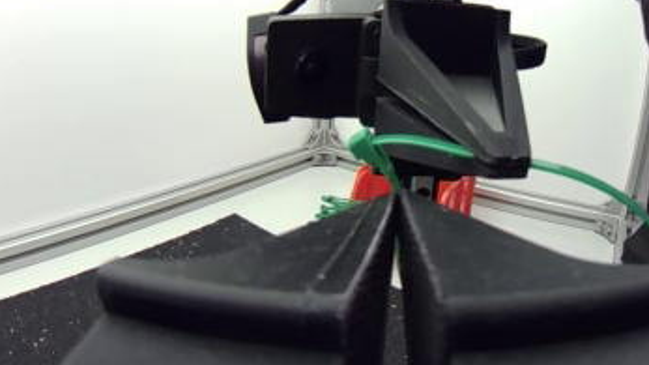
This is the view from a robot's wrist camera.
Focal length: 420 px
**What's the depth to point x=294, y=29? I need it in centimeters. Tell me briefly.**
The distance from the camera to point x=294, y=29 is 17.6 cm.

**What's the as-the-crow-flies distance from point x=148, y=77 to point x=113, y=218? I need it in centimeters. Tell me briefly.**
Point x=148, y=77 and point x=113, y=218 sit about 23.7 cm from each other.

**Guess how far point x=111, y=122 is from the lens. I need it in centimeters. Tell me briefly.**
Measured from the camera, point x=111, y=122 is 62.9 cm away.

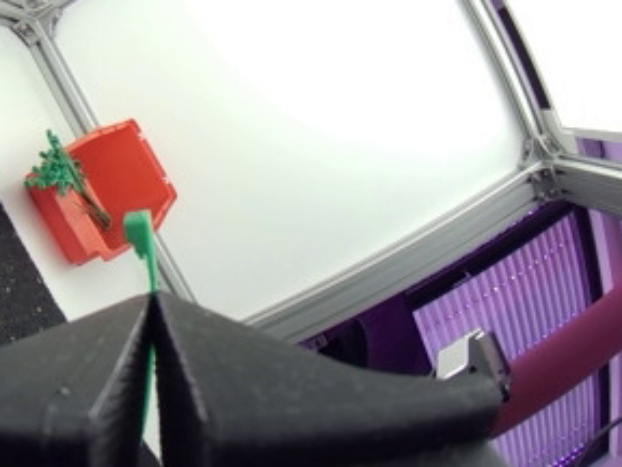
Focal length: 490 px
**What's the depth to point x=72, y=331? I need it in centimeters. Tell me briefly.**
The distance from the camera to point x=72, y=331 is 6.9 cm.

**What's the as-the-crow-flies distance from point x=193, y=91 to point x=301, y=210? I need it in centimeters. Tell me briefly.**
Point x=193, y=91 and point x=301, y=210 sit about 28.6 cm from each other.

**Guess how far point x=301, y=210 is from the lens. I need it in centimeters. Tell me briefly.**
Measured from the camera, point x=301, y=210 is 88.8 cm away.

